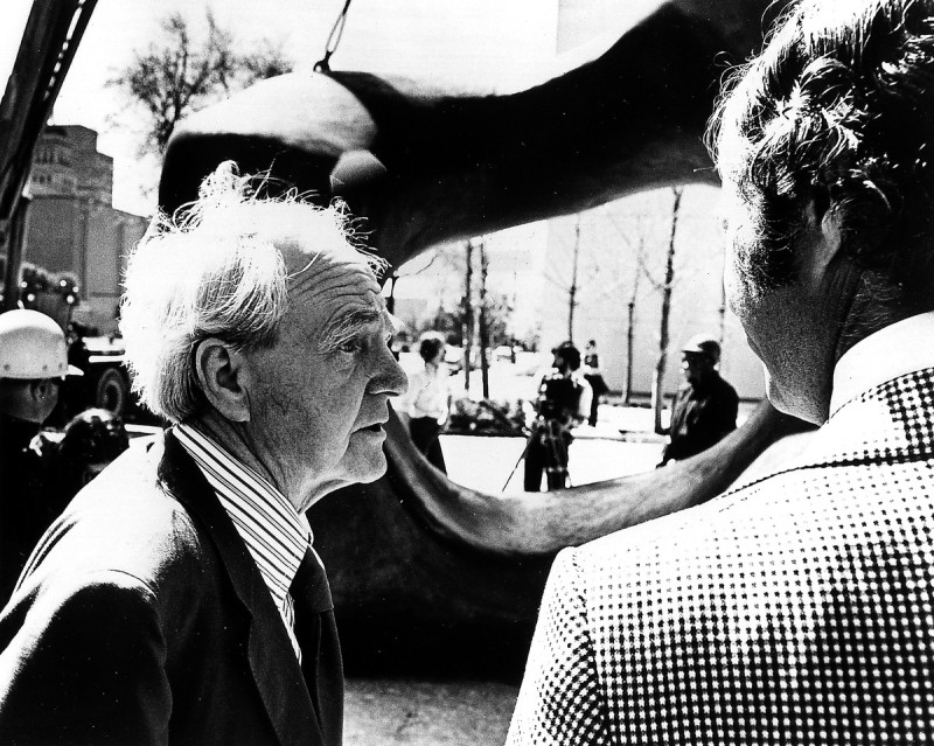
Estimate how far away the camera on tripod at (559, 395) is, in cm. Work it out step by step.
Endpoints: (560, 372), (560, 421)
True span ≈ 21.5 cm
Apparent span = 421 - 372 = 49 px
Focal length ≈ 860 px
Depth = focal length · true span / apparent span = 860 · 21.5 / 49 = 377.3 cm
